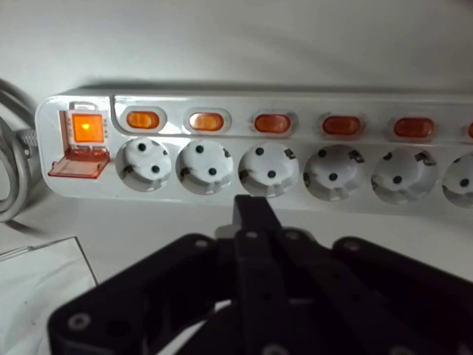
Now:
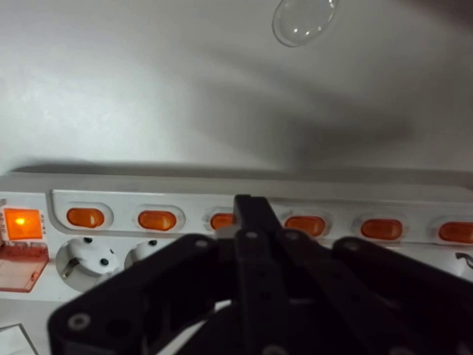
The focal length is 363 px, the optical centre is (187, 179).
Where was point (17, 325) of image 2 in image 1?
[73, 237]
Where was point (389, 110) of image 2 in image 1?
[423, 23]
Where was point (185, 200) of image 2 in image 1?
[233, 103]
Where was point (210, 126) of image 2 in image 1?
[254, 43]
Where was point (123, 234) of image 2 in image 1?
[175, 135]
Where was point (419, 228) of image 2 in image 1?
[450, 128]
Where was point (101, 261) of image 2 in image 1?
[153, 168]
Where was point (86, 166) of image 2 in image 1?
[140, 84]
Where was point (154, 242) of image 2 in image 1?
[201, 149]
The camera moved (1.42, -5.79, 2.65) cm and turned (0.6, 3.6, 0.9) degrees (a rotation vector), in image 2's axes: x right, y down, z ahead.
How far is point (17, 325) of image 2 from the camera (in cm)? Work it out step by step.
Match in image 1: (73, 237)
Lens distortion: small
Without the rotation = (73, 237) rotated by (-0.6, -3.6, -0.9) degrees = (48, 244)
Disparity in y = 244 - 325 = -81 px
Pixels from centre = 244 - 179 = 65 px
Depth = (focal length · move down - pixels from centre · move ahead) / disparity = (363 · (-5.79) - 65 · 2.65) / (-81) = (-2101.77 - 172.25) / (-81) = -2274.02 / (-81) = 28.1 cm
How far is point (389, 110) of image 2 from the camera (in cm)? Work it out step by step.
Match in image 1: (423, 23)
Lens distortion: small
Without the rotation = (423, 23) rotated by (-0.6, -3.6, -0.9) degrees = (389, 30)
Disparity in y = 30 - 110 = -80 px
Pixels from centre = 30 - 179 = -149 px
Depth = (focal length · move down - pixels from centre · move ahead) / disparity = (363 · (-5.79) - (-149) · 2.65) / (-80) = (-2101.77 - (-394.85)) / (-80) = -1706.92 / (-80) = 21.3 cm
